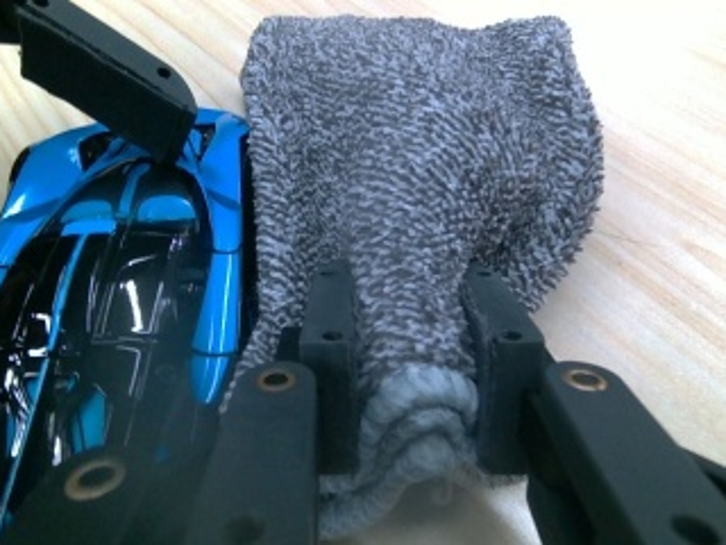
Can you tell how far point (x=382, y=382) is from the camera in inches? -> 2.9 inches.
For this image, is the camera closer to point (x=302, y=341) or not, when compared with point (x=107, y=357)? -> Yes.
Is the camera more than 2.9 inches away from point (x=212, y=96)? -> Yes.
